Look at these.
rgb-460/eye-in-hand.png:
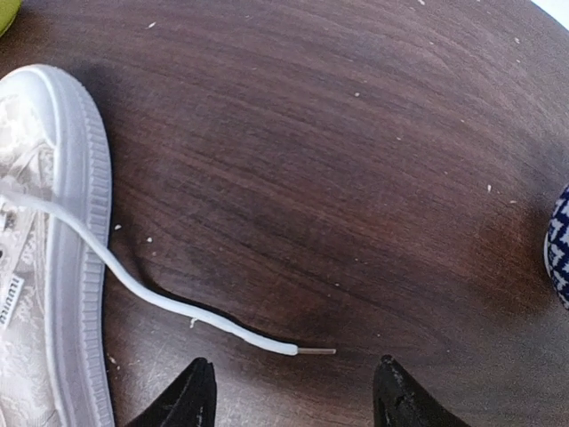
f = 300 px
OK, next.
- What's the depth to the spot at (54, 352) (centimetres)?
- 9.5 centimetres
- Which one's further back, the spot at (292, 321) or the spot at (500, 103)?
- the spot at (500, 103)
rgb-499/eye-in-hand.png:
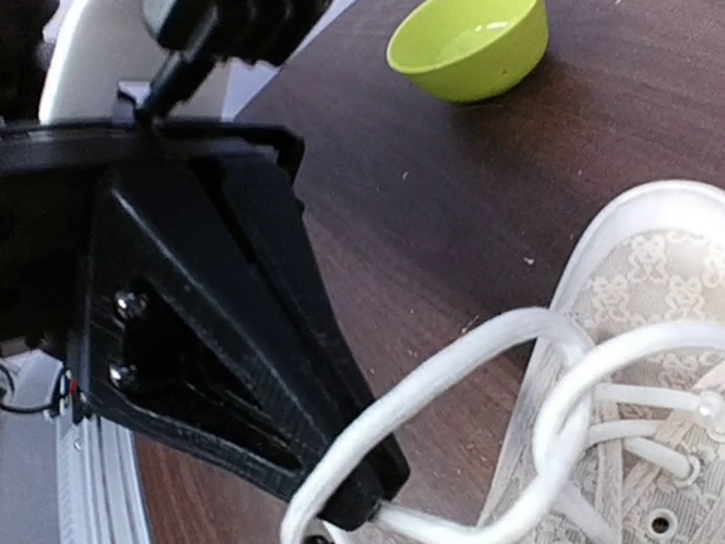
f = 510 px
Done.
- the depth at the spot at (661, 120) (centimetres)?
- 22.2 centimetres
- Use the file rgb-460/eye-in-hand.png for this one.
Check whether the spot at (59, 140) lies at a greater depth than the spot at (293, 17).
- no
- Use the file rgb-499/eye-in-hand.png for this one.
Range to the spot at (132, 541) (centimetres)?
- 29.8 centimetres
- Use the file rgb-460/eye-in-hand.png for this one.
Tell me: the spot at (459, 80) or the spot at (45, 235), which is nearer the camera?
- the spot at (45, 235)
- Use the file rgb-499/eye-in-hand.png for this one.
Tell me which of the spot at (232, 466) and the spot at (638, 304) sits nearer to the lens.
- the spot at (232, 466)
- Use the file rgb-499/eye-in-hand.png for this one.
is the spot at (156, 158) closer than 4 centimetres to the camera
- no
